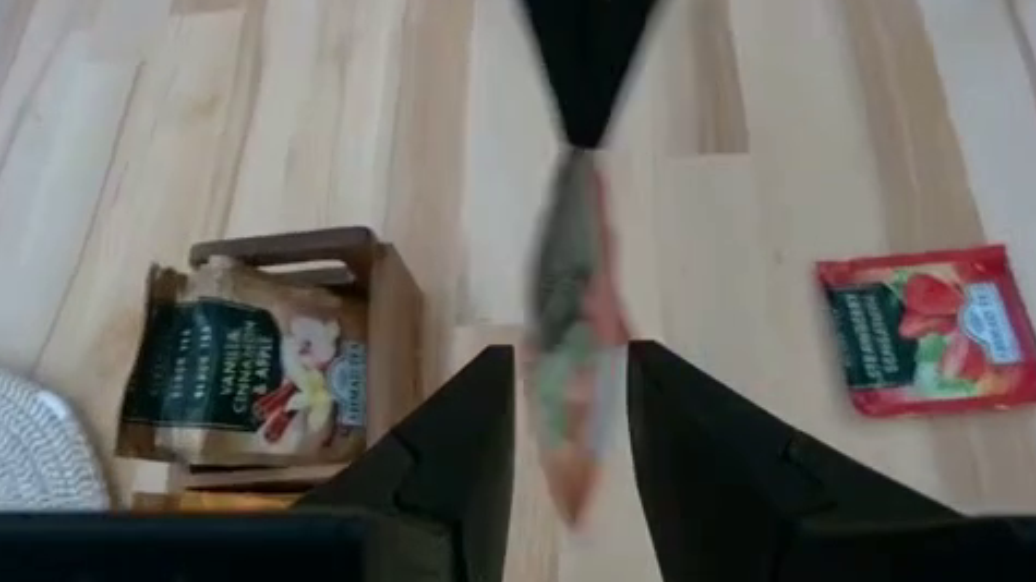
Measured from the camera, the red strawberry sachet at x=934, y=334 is 27.1cm away.
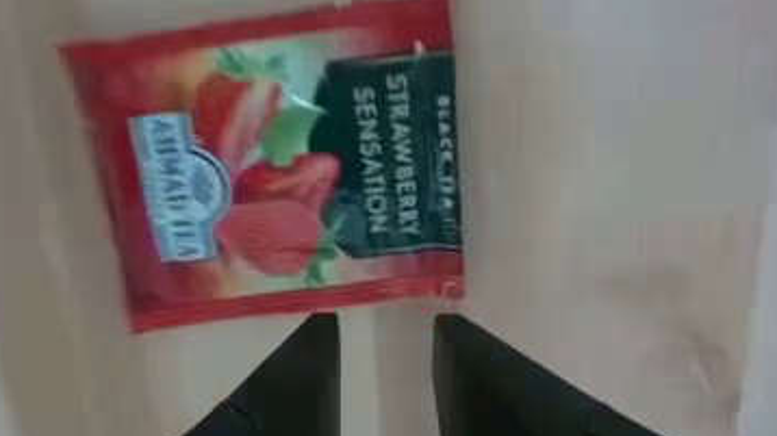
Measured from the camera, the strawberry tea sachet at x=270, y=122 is 14.7cm away.
